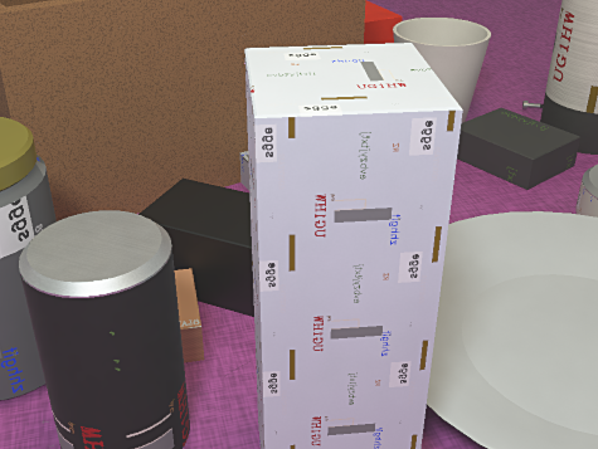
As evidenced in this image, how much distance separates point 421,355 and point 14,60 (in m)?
0.339

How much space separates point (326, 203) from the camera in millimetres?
255

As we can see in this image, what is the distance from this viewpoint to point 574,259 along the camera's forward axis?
1.708 ft

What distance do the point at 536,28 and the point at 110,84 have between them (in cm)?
68.9

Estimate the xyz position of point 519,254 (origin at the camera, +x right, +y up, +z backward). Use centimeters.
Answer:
(15.5, -2.1, -52.4)

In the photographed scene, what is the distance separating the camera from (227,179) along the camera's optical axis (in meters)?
0.625

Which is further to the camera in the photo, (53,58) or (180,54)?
(180,54)

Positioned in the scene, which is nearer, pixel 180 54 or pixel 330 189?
pixel 330 189

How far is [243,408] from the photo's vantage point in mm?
411

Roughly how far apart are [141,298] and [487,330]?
0.237 metres

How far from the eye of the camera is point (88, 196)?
22.00 inches

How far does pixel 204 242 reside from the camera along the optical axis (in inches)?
18.25

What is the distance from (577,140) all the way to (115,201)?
0.392 metres

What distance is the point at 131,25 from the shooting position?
518 mm

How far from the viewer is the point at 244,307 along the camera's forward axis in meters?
0.477

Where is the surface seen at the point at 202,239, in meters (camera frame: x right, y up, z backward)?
(-0.060, -0.009, -0.463)
